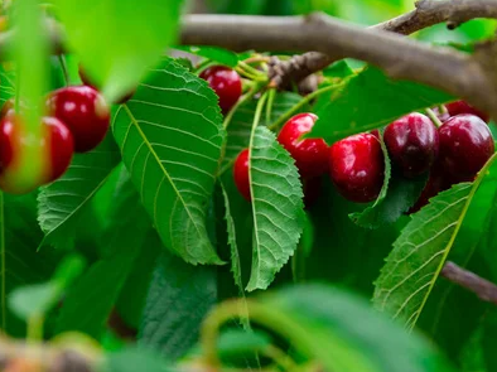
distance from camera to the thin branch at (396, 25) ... 43.3 cm
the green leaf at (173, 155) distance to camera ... 43.2 cm
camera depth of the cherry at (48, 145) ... 38.2 cm
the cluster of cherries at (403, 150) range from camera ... 42.2 cm
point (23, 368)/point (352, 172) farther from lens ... point (352, 172)
